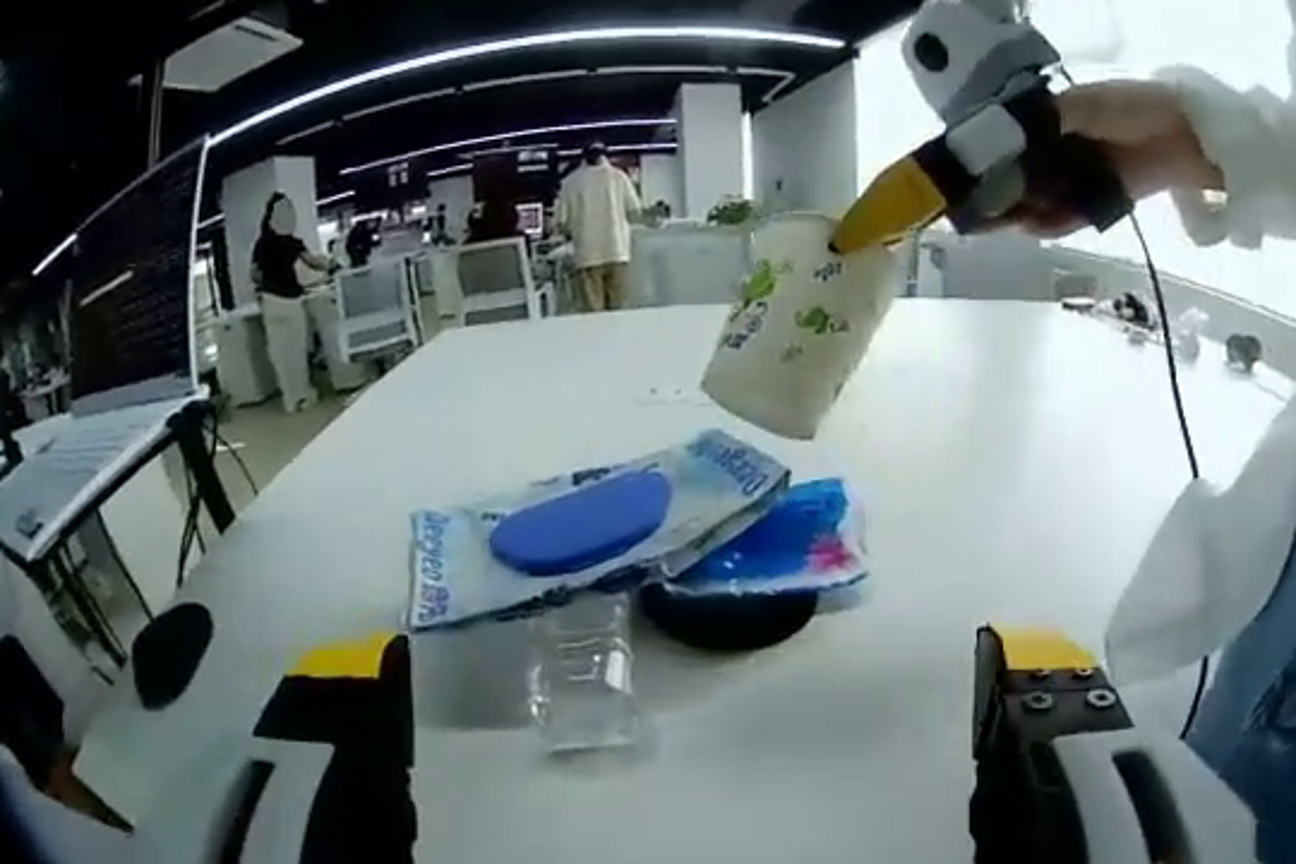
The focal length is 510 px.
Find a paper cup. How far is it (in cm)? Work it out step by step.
Pixel: (812, 306)
Edges: (742, 296), (860, 355)
Apparent span = sqrt((860 - 742)**2 + (355 - 296)**2) = 132 px
Real span ~ 5.4 cm
Distance = focal length * real span / apparent span = 510 * 5.4 / 132 = 20.9 cm
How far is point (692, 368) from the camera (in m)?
0.737
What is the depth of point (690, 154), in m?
5.501
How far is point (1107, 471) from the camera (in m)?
0.403
